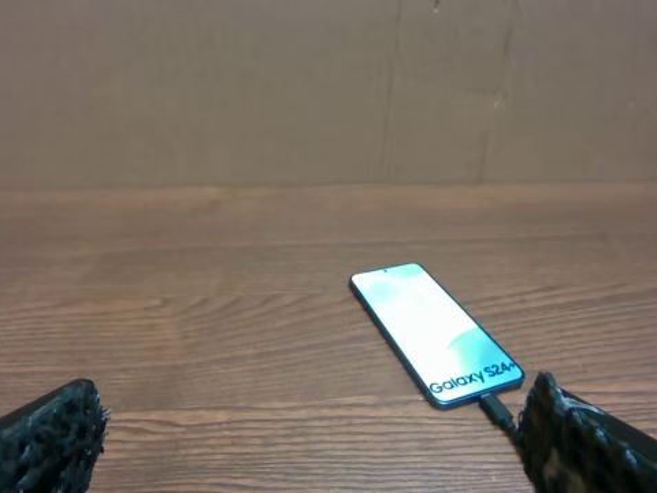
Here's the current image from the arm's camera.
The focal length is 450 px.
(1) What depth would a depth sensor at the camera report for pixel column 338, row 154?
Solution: 23.5 in.
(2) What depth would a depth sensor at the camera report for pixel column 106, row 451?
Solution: 10.2 in.
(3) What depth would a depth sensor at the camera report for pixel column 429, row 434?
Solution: 11.0 in.
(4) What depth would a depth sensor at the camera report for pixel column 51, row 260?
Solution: 17.1 in.
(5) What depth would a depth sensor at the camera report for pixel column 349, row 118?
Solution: 22.7 in.
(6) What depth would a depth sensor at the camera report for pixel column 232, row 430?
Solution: 10.9 in.
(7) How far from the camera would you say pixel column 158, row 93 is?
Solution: 21.1 in.
